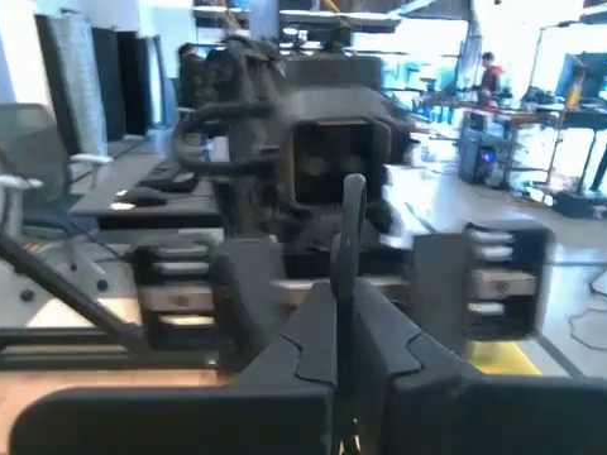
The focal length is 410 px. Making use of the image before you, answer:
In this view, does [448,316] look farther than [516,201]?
No

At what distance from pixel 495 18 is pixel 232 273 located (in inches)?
212.47

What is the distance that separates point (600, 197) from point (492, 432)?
456.1cm

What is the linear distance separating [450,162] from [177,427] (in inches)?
214.63

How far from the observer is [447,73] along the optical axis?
477.6cm

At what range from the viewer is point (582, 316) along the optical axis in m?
2.309

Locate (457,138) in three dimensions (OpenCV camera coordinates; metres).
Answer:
(1.833, -1.065, 4.917)

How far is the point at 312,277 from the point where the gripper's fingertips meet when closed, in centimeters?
7.6

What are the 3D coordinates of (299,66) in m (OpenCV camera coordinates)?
(-0.002, -0.084, 0.213)

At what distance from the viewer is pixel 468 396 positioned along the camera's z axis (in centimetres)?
4.3

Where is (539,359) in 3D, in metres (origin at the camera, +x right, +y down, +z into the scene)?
(1.122, 0.629, 1.951)

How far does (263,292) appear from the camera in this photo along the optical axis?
6.15 inches

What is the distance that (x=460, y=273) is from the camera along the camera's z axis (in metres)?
0.169

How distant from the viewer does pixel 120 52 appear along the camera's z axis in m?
5.046

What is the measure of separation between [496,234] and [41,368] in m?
0.601

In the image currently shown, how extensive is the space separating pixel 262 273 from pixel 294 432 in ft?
0.411

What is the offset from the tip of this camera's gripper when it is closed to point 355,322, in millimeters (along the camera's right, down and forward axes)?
(2, 0, -27)

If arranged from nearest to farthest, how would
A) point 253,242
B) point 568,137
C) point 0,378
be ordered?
point 253,242 < point 0,378 < point 568,137

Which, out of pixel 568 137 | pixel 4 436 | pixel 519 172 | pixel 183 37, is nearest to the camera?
pixel 4 436

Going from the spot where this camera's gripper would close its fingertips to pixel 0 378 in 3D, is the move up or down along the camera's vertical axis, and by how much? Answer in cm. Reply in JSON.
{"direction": "down", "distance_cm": 18.0}

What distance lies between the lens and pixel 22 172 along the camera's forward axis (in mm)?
2156

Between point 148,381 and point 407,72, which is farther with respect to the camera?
point 407,72

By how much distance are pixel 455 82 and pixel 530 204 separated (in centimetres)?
164.2

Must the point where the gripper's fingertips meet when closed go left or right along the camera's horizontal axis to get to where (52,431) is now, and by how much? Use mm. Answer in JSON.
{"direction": "left", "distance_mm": 30}

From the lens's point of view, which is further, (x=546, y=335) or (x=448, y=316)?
(x=546, y=335)

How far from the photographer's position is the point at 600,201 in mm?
3730

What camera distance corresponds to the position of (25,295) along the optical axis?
86.60 inches
